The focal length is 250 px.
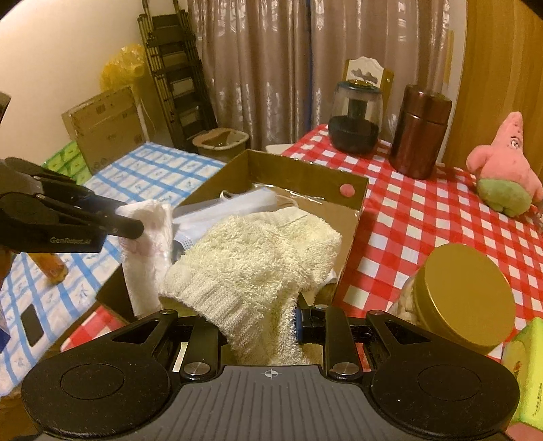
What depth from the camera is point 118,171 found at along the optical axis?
1147 millimetres

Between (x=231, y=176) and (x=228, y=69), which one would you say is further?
(x=228, y=69)

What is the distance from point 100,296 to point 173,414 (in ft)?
0.775

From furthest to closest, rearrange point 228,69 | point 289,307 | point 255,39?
1. point 228,69
2. point 255,39
3. point 289,307

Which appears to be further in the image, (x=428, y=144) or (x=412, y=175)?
(x=412, y=175)

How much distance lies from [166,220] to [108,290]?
0.101m

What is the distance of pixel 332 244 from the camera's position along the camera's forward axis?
16.0cm

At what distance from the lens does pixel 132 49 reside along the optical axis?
1.221 m

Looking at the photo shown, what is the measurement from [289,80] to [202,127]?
0.958 m

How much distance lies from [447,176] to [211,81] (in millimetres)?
2008

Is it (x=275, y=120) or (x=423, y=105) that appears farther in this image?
(x=275, y=120)

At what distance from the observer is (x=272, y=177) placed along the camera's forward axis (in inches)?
17.44

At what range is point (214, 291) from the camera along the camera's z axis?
94 millimetres

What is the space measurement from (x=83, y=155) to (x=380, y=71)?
1.532 meters

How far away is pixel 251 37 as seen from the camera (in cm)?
138.2

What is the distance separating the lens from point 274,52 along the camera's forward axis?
137.9cm

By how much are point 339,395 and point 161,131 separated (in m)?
2.104

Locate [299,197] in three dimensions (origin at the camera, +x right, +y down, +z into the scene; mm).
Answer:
(49, -65, 431)

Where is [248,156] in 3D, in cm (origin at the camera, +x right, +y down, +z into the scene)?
(-3.9, -13.8, 43.4)

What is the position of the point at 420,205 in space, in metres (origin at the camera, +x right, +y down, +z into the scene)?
(0.287, -0.057, 0.424)

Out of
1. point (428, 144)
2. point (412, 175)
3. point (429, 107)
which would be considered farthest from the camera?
point (412, 175)

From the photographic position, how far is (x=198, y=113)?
203.7 centimetres

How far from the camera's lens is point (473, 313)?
0.122 meters
